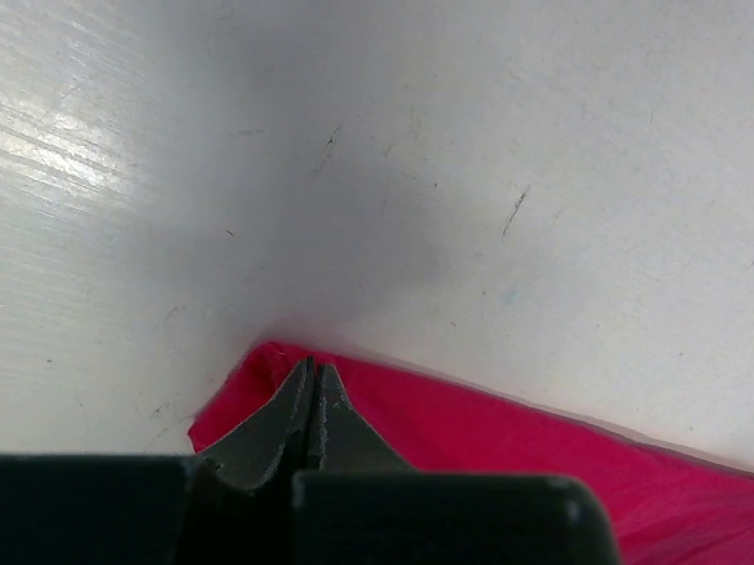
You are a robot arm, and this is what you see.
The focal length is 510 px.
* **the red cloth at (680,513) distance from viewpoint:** 303 mm
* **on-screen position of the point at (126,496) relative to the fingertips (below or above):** below
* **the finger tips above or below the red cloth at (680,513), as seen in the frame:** above
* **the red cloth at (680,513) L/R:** right
